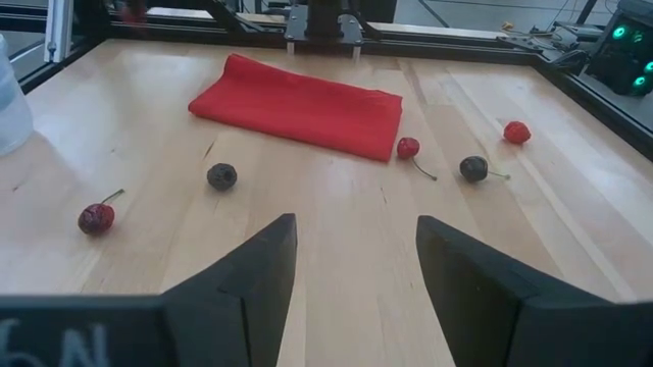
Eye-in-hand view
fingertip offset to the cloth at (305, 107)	3.6 centimeters left / 0.5 centimeters up / 29.6 centimeters forward
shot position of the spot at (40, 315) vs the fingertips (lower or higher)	lower
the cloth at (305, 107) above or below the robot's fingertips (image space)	above
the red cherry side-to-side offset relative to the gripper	17.5 centimeters left
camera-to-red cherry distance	23.6 centimeters
